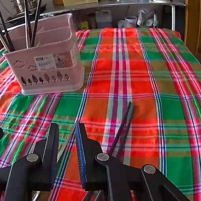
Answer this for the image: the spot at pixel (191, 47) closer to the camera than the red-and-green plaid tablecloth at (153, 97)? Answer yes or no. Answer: no
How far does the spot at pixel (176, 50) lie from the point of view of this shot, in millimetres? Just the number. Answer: 394
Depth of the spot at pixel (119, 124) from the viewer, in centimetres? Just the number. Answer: 23.9
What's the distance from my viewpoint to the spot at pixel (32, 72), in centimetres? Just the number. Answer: 28.1
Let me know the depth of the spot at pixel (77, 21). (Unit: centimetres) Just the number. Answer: 138.4
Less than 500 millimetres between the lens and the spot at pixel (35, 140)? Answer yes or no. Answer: yes
